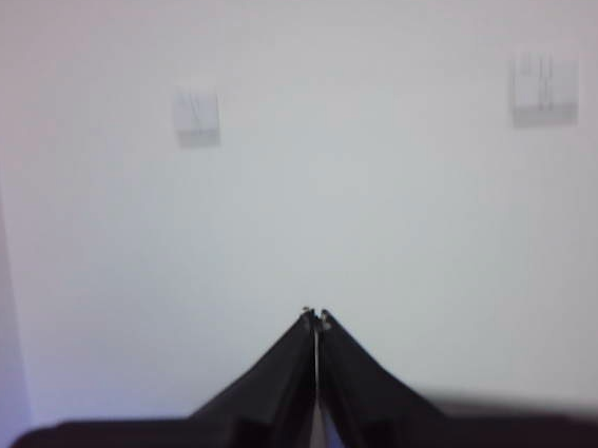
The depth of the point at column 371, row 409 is 8.2 centimetres.
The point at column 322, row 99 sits 79.7 centimetres from the camera.
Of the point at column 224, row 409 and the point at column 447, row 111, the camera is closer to the point at column 224, row 409.
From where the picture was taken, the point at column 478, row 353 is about 78.9 centimetres away.
